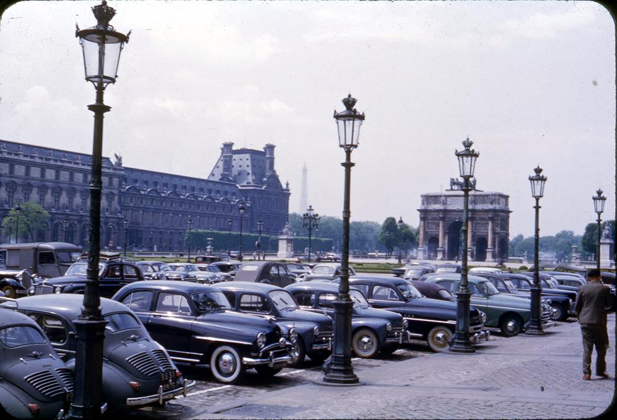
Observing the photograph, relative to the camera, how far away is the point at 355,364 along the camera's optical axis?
15.0m

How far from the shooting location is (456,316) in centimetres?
1703

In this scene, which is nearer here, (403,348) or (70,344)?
(70,344)

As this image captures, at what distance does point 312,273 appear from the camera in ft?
98.1

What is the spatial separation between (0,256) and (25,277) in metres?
5.61

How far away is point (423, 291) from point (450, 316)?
2545mm

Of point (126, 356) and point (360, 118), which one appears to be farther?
point (360, 118)

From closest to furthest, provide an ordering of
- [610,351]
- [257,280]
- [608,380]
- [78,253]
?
[608,380]
[610,351]
[257,280]
[78,253]

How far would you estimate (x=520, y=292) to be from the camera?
1027 inches

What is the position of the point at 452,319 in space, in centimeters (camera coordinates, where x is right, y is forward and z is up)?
(339, 1712, -257)

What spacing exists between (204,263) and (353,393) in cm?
3194

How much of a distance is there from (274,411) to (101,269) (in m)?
13.8

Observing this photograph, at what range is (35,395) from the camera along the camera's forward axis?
8320 millimetres

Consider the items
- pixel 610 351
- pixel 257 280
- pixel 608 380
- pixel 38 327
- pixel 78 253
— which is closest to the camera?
pixel 38 327

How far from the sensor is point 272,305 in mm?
14273

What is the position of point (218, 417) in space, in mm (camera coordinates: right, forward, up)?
(-1133, 9133, -2604)

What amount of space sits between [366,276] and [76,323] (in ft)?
37.4

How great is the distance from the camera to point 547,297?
26438 millimetres

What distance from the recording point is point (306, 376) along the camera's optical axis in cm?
1333

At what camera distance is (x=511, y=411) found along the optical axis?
9.24m

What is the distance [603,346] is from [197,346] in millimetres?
6687

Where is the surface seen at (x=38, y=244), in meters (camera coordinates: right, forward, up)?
(-11.18, 30.19, -1.41)

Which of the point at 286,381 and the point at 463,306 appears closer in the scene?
the point at 286,381
